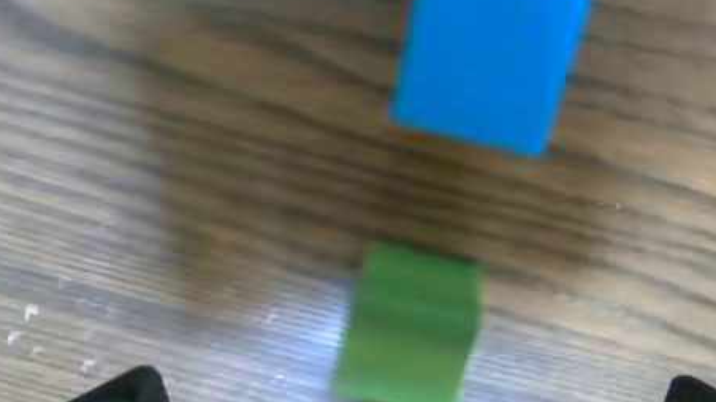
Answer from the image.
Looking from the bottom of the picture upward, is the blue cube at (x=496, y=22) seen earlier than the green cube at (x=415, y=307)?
No.

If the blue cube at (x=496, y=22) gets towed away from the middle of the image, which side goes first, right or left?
Right.

